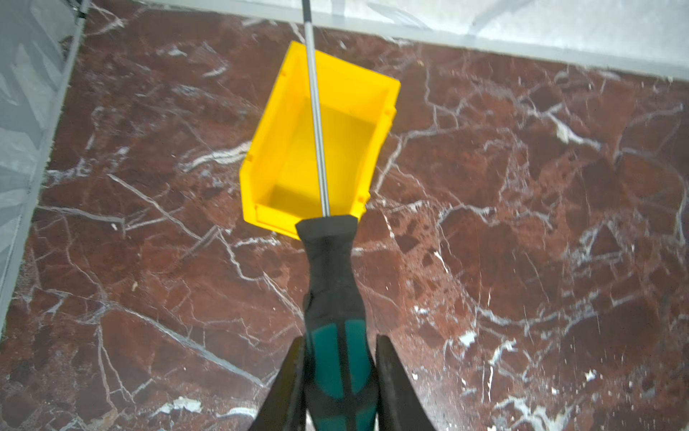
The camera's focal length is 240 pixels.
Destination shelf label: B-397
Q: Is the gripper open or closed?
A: The gripper is closed around the handle of a tool.
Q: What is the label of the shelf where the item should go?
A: The item should go to the shelf labelled B-397.
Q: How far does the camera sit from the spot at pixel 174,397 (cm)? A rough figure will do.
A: approx. 28 cm
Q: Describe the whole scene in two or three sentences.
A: A gripper holds a screwdriver-like tool with a black and teal handle and a long metal shaft. Beyond it, a yellow bin sits on a reddish-brown marbled surface with white veins. Pale grey and white surfaces border the top and left of the view.
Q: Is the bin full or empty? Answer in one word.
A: Empty
